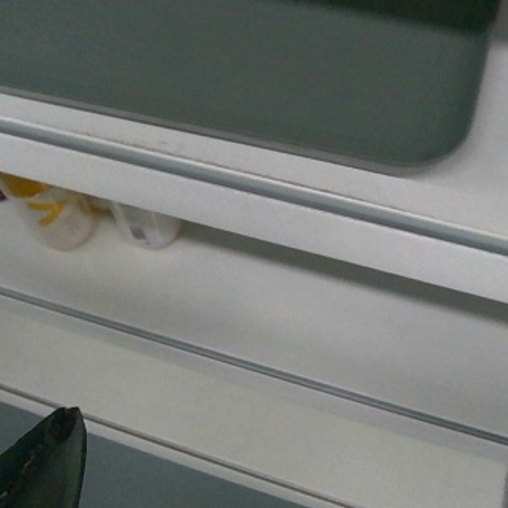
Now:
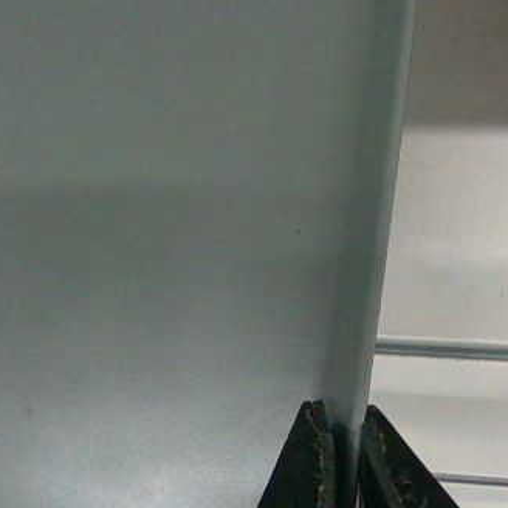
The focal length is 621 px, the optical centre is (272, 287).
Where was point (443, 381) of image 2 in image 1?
[494, 279]
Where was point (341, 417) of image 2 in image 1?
on the gripper
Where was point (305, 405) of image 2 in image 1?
on the gripper
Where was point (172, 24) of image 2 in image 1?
out of view
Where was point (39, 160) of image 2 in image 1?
out of view
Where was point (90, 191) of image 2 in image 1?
out of view
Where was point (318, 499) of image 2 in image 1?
on the gripper
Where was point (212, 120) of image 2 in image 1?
out of view
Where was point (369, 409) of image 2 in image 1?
on the gripper
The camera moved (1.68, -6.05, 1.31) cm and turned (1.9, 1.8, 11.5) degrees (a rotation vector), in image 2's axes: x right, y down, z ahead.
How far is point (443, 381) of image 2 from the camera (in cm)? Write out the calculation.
Match in image 1: (494, 279)
Lens distortion: small
Without the rotation = (494, 279) rotated by (-1.9, -1.8, -11.5) degrees = (468, 258)
Shift in y = 258 − 381 = -123 px
Pixels from centre = 258 − 287 = -29 px
Depth = (focal length × move down − pixels from centre × move ahead) ÷ shift = (621 × (-6.05) − (-29) × 1.31) ÷ (-123) = (-3757.05 − (-37.99)) ÷ (-123) = -3719.06 ÷ (-123) = 30.2 cm
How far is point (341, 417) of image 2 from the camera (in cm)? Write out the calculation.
Match in image 1: it moves with the camera, so can't triangulate
Depth by eye ≈ 9.3 cm
